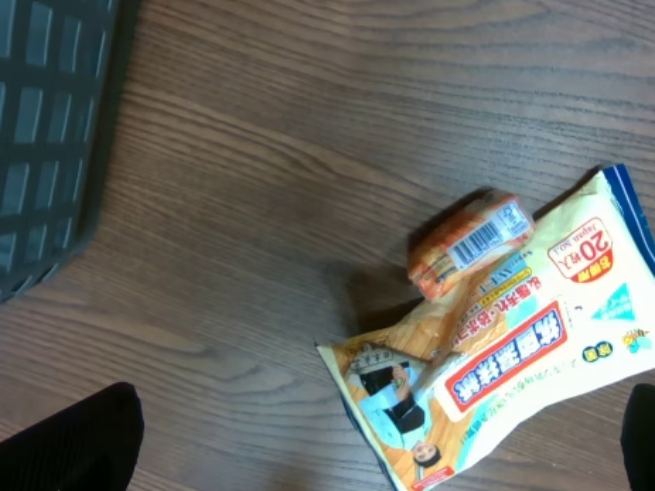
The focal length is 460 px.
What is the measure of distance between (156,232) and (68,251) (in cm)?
5.3

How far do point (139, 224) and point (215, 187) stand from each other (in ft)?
0.205

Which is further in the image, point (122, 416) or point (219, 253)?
point (219, 253)

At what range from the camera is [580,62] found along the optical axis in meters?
0.267

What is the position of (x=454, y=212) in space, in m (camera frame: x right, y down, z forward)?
(0.084, -0.021, 0.296)

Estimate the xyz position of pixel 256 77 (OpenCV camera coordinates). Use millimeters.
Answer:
(-45, -108, 302)

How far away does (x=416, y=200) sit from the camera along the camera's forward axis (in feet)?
0.981

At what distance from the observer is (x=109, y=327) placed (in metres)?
0.355

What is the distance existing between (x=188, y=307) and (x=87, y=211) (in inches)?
3.65

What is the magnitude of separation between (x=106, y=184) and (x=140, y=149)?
0.036 meters

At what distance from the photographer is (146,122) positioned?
12.61 inches

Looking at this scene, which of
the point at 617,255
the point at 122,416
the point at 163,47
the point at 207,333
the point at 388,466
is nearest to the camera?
the point at 122,416

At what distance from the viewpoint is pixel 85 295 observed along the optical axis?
35.3 centimetres

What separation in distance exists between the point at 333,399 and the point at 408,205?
5.95 inches

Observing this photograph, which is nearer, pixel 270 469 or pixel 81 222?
pixel 81 222

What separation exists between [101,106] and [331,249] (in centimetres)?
16.5

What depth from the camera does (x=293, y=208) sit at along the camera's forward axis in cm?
31.4

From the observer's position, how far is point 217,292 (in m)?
0.335

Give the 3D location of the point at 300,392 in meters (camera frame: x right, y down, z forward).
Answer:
(-0.019, 0.108, 0.339)

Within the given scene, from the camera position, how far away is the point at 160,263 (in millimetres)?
338

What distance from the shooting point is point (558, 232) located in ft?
0.863

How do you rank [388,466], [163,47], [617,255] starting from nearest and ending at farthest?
1. [617,255]
2. [388,466]
3. [163,47]
